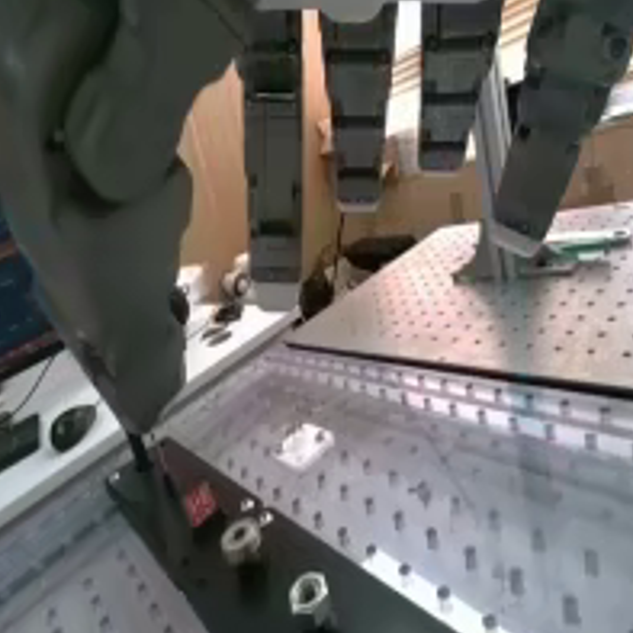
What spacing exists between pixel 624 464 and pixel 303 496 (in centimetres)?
19.4

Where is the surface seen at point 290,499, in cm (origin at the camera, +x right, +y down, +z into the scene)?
(-1.8, 9.7, 30.9)

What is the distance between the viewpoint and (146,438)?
489 mm

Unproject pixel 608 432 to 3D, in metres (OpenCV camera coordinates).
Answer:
(0.173, 0.052, 0.254)

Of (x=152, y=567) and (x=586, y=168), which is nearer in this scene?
(x=152, y=567)

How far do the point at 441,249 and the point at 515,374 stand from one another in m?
0.38

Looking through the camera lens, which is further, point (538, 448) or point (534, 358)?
point (534, 358)

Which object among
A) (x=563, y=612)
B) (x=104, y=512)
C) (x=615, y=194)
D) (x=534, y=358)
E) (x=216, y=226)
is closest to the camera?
(x=563, y=612)

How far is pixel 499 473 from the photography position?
0.26 meters

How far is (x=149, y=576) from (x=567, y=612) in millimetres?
247

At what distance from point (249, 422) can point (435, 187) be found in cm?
256.8

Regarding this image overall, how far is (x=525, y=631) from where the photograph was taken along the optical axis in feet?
0.59

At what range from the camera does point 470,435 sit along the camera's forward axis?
0.30 metres

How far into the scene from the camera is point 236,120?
2.95 meters

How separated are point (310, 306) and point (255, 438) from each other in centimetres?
298.6

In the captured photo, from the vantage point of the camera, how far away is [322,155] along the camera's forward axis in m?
3.46

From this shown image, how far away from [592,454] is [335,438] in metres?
0.18

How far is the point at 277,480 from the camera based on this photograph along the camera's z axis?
333 millimetres

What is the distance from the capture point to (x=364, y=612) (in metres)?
0.21

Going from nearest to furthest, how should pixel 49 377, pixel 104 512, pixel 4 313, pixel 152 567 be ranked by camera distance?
pixel 152 567, pixel 104 512, pixel 4 313, pixel 49 377

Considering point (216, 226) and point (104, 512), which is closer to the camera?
point (104, 512)

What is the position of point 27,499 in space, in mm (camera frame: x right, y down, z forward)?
(-427, 204, 653)

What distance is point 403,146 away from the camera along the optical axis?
2945 mm
